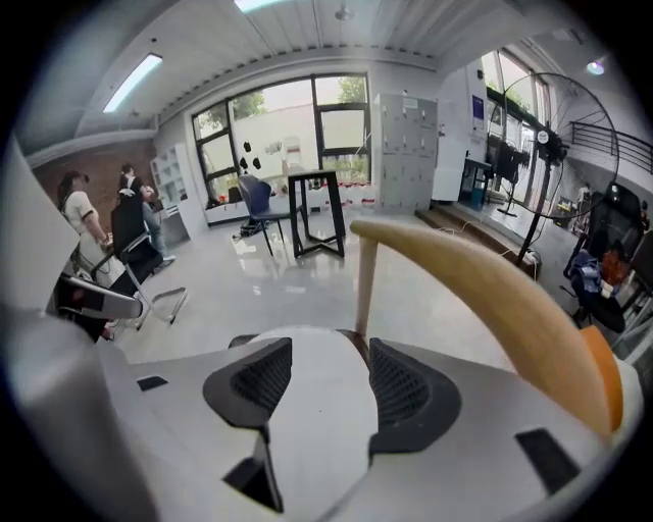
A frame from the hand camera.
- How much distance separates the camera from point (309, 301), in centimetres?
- 108.0 cm, roughly.
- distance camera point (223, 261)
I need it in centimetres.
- It's 168.9 cm away.
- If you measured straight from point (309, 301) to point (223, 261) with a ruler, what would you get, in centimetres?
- 134.7 cm
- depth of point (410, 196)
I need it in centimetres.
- Close to 243.9 cm.
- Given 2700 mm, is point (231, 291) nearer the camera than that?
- yes
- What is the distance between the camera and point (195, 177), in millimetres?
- Around 2608 mm.
